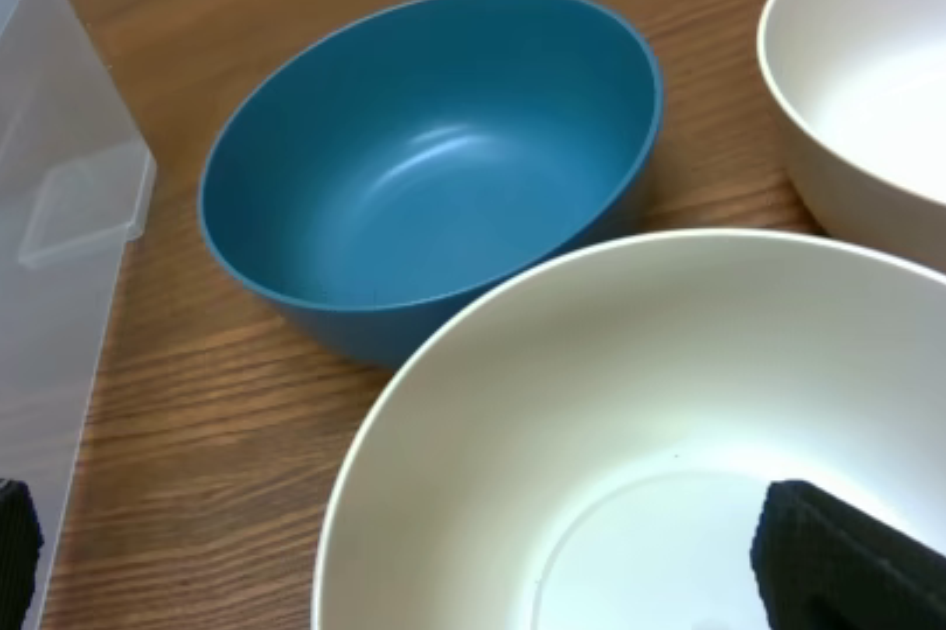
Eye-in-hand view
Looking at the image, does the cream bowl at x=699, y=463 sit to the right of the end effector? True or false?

true

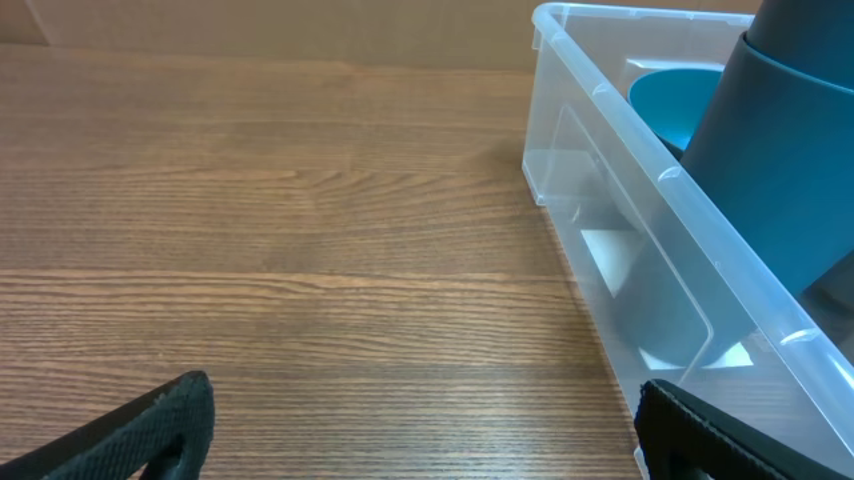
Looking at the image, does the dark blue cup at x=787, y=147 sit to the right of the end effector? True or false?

true

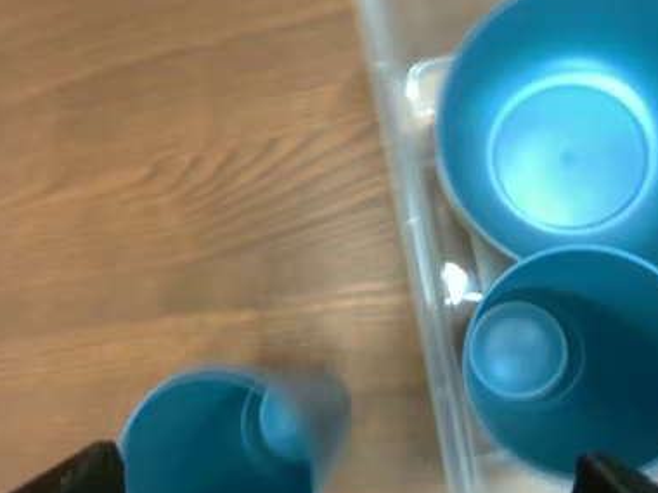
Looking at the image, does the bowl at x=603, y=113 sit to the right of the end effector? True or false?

true

